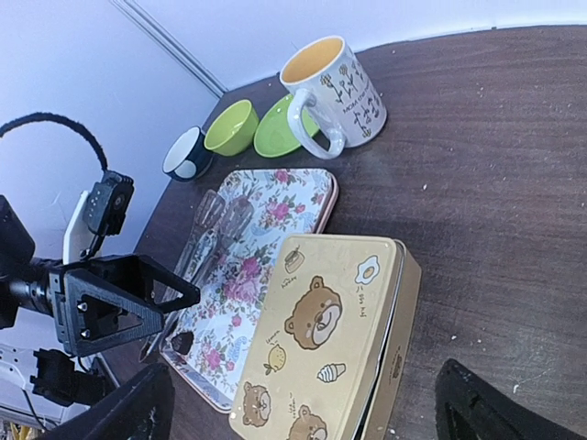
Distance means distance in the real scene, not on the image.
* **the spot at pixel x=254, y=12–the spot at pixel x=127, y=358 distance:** 70.3cm
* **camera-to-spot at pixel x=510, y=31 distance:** 31.7cm
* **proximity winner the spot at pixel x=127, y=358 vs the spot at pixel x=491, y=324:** The spot at pixel x=491, y=324
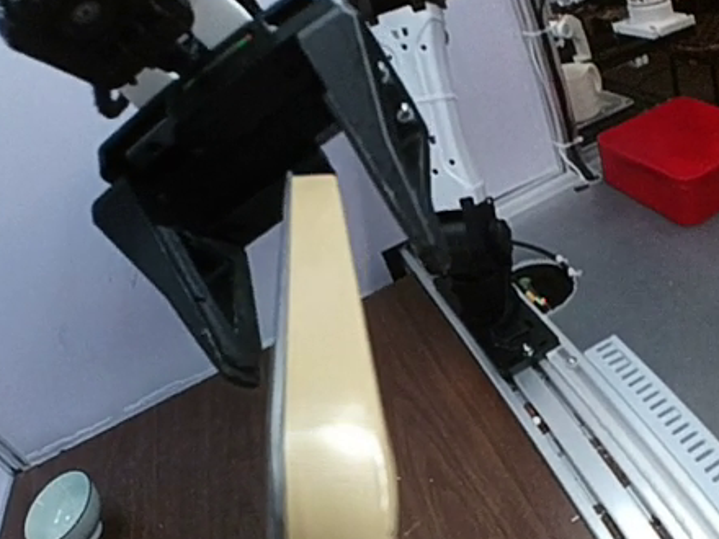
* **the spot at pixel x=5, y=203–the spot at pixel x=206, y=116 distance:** 60.9cm
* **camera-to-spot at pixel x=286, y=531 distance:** 5.2cm
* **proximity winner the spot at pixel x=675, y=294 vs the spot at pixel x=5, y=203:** The spot at pixel x=675, y=294
